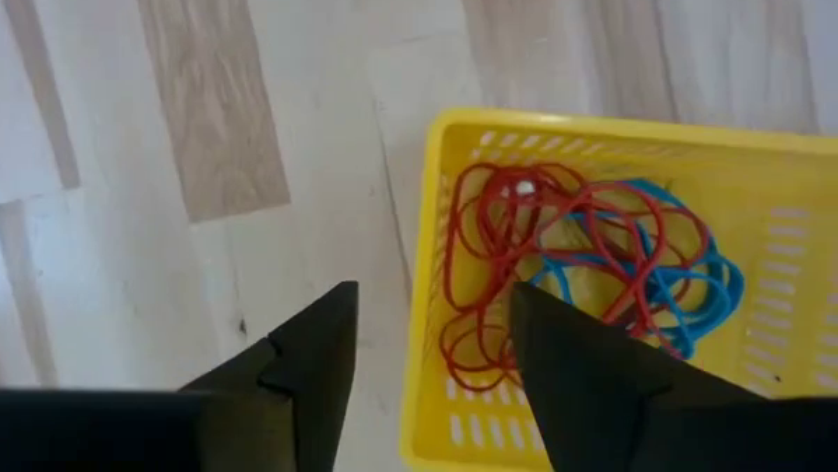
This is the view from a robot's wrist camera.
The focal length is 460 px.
gripper advance to level with the yellow bin at (756, 178) (meters): 0.078
the yellow bin at (756, 178) above/below tool axis (wrist cam) (meters): 0.010 up
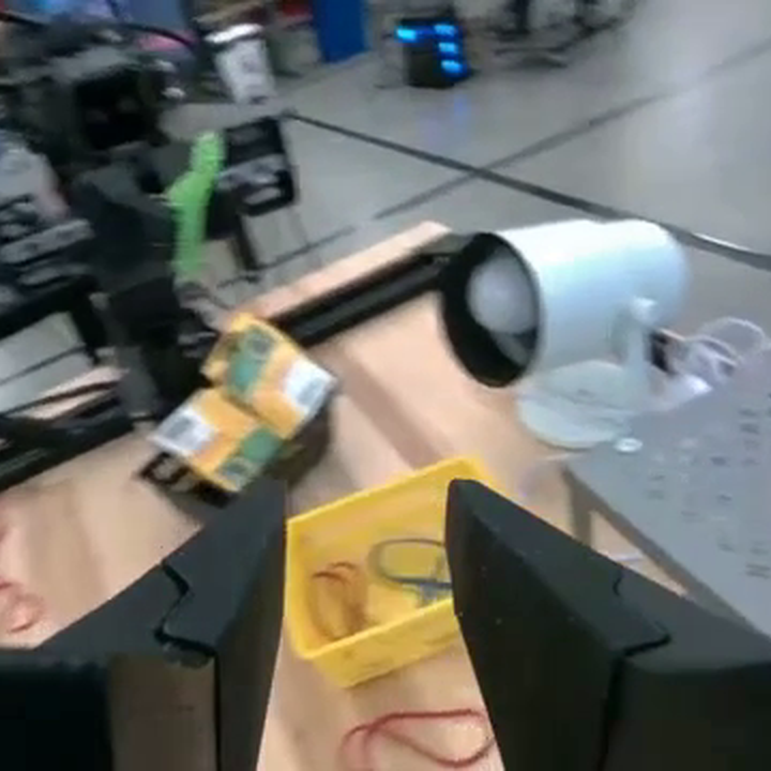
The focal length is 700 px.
gripper advance to level with the small yellow plastic bin at (392, 512) (meters): 0.334
the small yellow plastic bin at (392, 512) above/below tool axis (wrist cam) (meters): 0.199 down
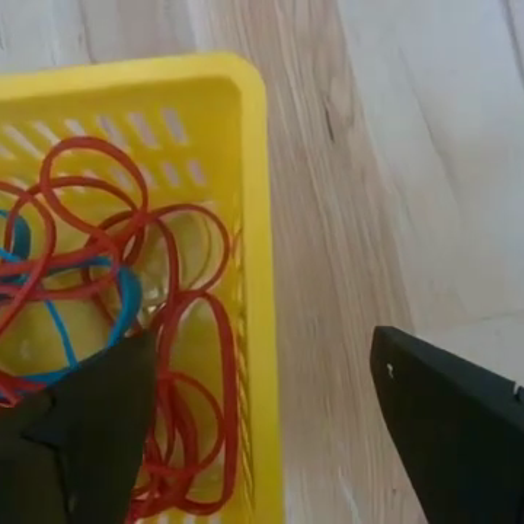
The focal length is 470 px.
the yellow bin at (176, 106) above/below tool axis (wrist cam) (meters): 0.053 up
